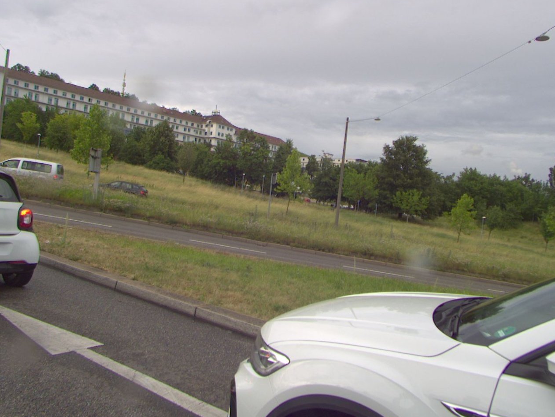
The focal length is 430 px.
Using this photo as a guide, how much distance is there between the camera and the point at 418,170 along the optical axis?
74.4 metres

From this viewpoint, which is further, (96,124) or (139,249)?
(96,124)

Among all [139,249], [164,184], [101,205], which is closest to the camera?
[139,249]

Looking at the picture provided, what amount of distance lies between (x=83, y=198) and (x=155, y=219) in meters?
3.76

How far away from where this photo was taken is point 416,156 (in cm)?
7566

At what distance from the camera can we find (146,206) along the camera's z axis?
71.4 ft

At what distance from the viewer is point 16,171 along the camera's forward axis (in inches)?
918

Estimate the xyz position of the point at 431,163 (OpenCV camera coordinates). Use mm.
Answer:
(27189, -7637, 76752)

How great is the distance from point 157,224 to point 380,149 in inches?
2527

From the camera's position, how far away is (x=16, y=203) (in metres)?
5.42

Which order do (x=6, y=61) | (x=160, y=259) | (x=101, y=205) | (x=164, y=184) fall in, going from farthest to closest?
1. (x=164, y=184)
2. (x=6, y=61)
3. (x=101, y=205)
4. (x=160, y=259)

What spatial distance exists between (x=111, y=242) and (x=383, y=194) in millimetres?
67496

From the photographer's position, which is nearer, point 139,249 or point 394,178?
point 139,249

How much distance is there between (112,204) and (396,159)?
6271 cm

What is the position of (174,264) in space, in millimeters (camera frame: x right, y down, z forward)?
(-2079, 1090, 8786)

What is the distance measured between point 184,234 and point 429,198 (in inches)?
2497

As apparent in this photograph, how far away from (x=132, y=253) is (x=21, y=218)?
468 centimetres

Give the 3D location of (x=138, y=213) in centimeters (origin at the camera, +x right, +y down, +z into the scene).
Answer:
(-662, 22, 2081)

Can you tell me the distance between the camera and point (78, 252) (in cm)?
850

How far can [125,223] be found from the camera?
62.8ft

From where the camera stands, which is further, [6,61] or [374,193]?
[374,193]

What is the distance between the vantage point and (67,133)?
244 feet

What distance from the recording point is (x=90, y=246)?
9.71 metres
